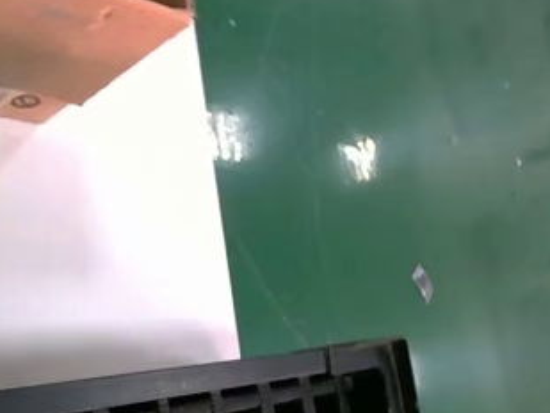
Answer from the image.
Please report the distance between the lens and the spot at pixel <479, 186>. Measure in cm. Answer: roughly 283.6 centimeters
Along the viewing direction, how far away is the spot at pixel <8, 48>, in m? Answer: roughly 0.379 meters
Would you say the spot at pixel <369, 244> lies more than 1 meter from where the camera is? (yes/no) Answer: yes
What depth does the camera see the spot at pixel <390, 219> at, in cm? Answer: roughly 229.7 centimeters
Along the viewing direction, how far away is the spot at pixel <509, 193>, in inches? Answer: roughly 119.6 inches
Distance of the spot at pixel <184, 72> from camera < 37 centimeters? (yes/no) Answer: no
